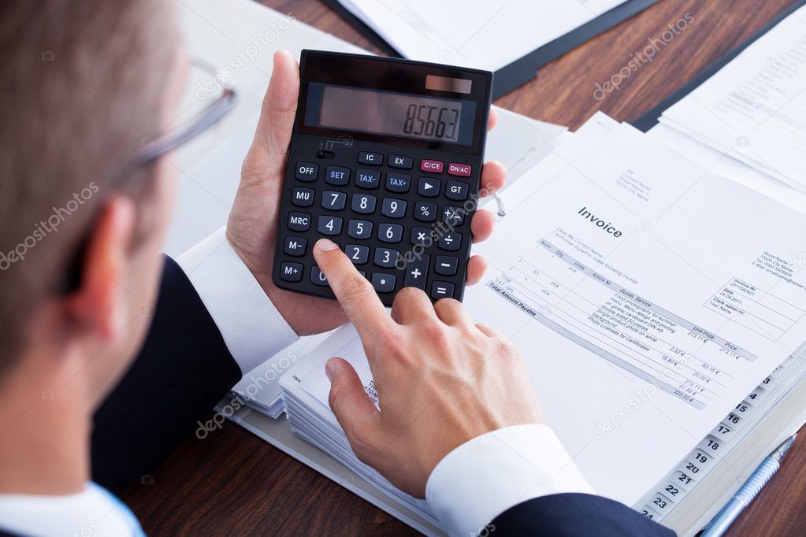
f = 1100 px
Relative to the camera, the eyeglasses near x=163, y=149 sit at a depth of 46.2cm.
The distance between the camera and the calculator display screen near x=390, y=112 comes out to 60.3cm.
From the viewpoint of this photo, the white shirt cuff near x=236, y=301 is 61.4cm away.
Measured point to point, the black calculator near x=384, y=173 and the calculator display screen near x=390, y=112 are 3.3cm apart.
The spot at x=224, y=272 has a depth from the camera of 62.3cm.
In this image, the depth of the black calculator near x=384, y=173 is roughly 60.1cm.
From the look of it, the calculator keypad near x=377, y=219 is 59.5cm from the camera.
Between the eyeglasses near x=163, y=149 and the calculator keypad near x=377, y=219, the distance is 16.0cm.
